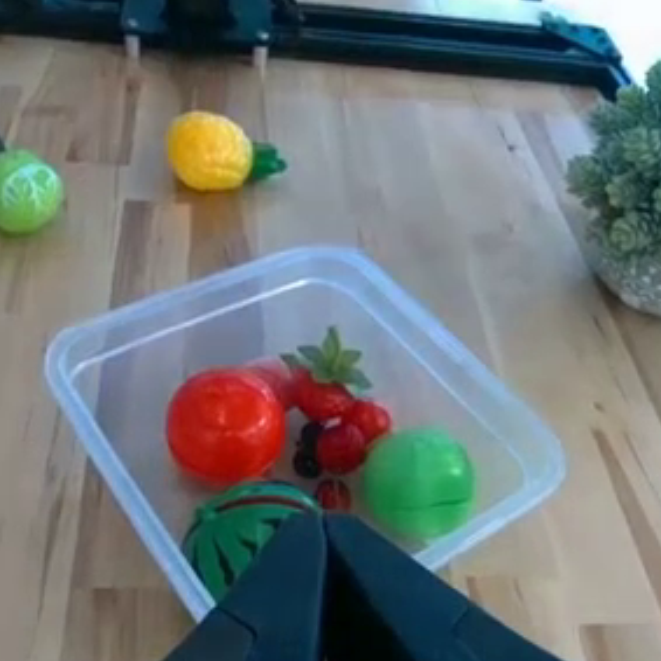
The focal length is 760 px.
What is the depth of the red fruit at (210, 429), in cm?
35.5
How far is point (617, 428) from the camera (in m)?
0.442
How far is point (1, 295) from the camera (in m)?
0.459
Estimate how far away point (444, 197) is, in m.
0.589
